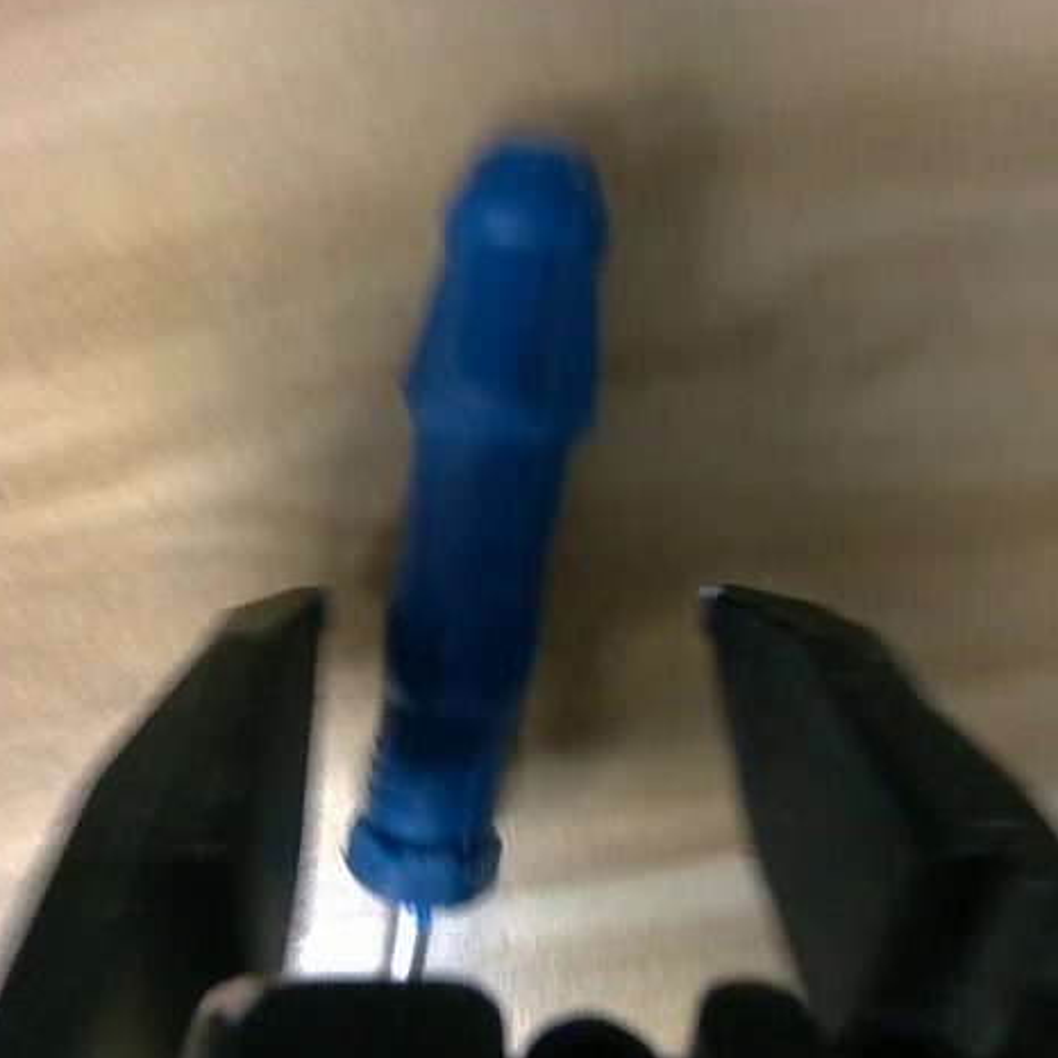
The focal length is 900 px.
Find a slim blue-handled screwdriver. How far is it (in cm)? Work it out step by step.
Pixel: (502, 375)
Opposite edges: (390, 913), (553, 140)
Span in the image = √((553 − 390)² + (913 − 140)²) = 790 px
Physical span ≈ 9.4 cm
Distance = focal length × physical span ÷ span in the image = 900 × 9.4 ÷ 790 = 10.7 cm
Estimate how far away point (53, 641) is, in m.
0.122
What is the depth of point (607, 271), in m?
0.117
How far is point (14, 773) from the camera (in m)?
0.123
